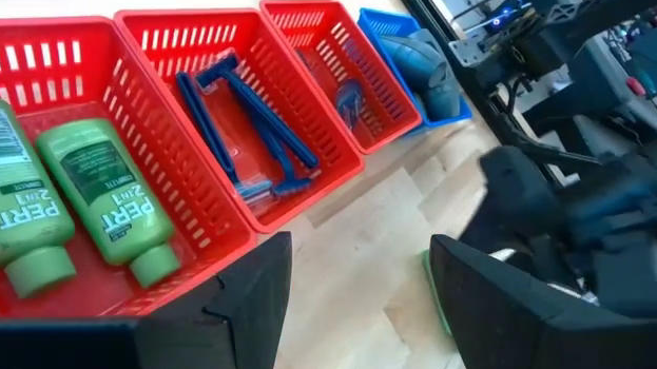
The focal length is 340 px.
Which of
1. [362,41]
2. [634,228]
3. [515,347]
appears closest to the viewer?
[515,347]

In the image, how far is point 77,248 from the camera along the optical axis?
0.179 meters

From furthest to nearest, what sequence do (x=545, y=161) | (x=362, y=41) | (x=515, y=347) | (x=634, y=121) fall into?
1. (x=634, y=121)
2. (x=545, y=161)
3. (x=362, y=41)
4. (x=515, y=347)

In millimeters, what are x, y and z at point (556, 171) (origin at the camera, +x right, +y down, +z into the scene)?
(405, -23, 599)

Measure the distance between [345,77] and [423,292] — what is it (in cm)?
23.3

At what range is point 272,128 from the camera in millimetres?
269

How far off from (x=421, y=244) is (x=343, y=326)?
0.134 metres

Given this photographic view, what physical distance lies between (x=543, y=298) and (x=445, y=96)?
0.349 meters

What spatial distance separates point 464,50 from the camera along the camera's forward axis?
581 millimetres

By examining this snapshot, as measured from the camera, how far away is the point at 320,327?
24.9 cm

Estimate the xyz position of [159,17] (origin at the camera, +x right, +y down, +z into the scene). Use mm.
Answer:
(-104, -103, 210)

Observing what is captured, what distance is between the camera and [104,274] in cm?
18.1

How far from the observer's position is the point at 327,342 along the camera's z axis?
0.247 meters

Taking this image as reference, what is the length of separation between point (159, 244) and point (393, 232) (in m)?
0.217

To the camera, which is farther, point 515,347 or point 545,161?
point 545,161

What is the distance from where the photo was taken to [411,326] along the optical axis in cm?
29.8

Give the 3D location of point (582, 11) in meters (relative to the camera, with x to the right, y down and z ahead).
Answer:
(0.324, -0.221, 0.430)

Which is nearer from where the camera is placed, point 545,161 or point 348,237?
point 348,237

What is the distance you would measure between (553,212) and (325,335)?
17.5 cm

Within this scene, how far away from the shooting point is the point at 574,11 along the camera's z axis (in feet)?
1.441

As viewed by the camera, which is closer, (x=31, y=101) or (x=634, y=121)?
(x=31, y=101)

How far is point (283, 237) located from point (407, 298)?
0.793 ft

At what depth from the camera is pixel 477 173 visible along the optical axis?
0.485 m
